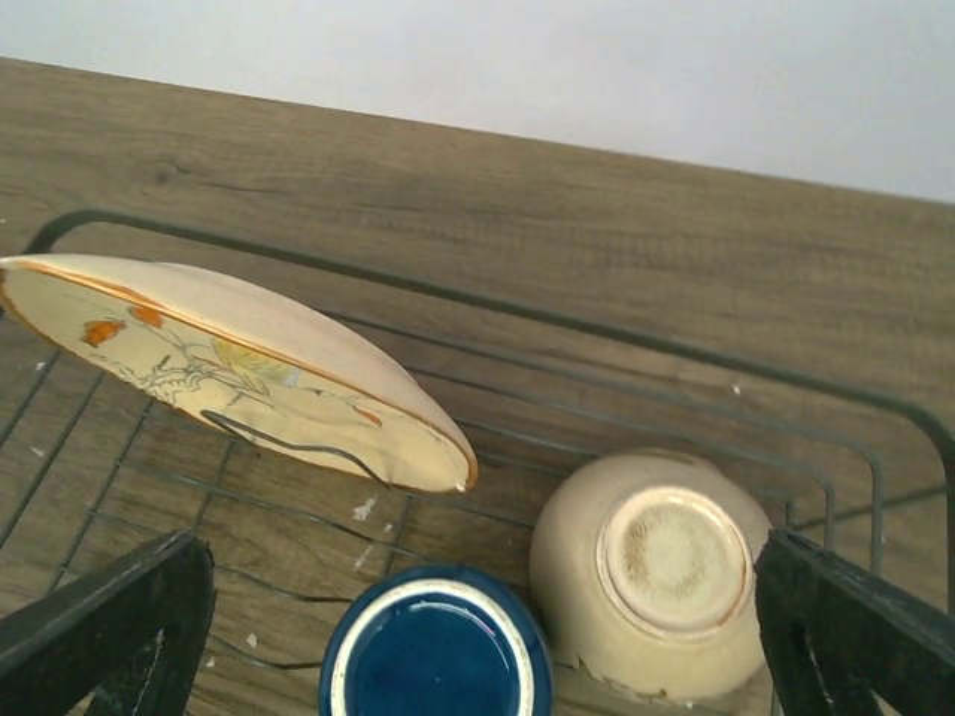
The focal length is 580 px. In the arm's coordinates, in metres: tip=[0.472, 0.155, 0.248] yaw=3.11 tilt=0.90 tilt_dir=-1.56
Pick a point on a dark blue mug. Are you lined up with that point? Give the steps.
Dark blue mug: at (439, 640)
Spot straight below the gripper: (499, 611)
Offset right in the picture ≈ -0.022 m
Offset up in the picture ≈ -0.009 m
Picture right, in the arm's axes = (cos(yaw), sin(yaw)) = (cos(3.11), sin(3.11)) = (-1.000, 0.032)
Picture up, in the arm's axes = (-sin(yaw), cos(yaw)) = (-0.032, -1.000)
Move = offset right × picture right + offset up × picture up = -0.022 × (-1.000, 0.032) + (-0.009) × (-0.032, -1.000) = (0.022, 0.008) m
Target = tip + move = (0.472, 0.155) + (0.022, 0.008) = (0.494, 0.163) m
Distance to move = √(0.022² + 0.008²) = 0.023 m
Lined up (within 0.02 m)? 0.023 ≥ 0.02, so no
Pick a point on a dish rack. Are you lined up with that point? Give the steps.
Dish rack: at (105, 469)
Spot straight below the gripper: (499, 611)
Offset right in the picture ≈ -0.238 m
Offset up in the picture ≈ 0.082 m
Picture right, in the arm's axes = (cos(yaw), sin(yaw)) = (cos(3.11), sin(3.11)) = (-1.000, 0.032)
Picture up, in the arm's axes = (-sin(yaw), cos(yaw)) = (-0.032, -1.000)
Move = offset right × picture right + offset up × picture up = -0.238 × (-1.000, 0.032) + 0.082 × (-0.032, -1.000) = (0.235, -0.090) m
Target = tip + move = (0.472, 0.155) + (0.235, -0.090) = (0.707, 0.065) m
Distance to move = √(0.235² + (-0.090)²) = 0.252 m
Lined up (within 0.02 m)? 0.252 ≥ 0.02, so no
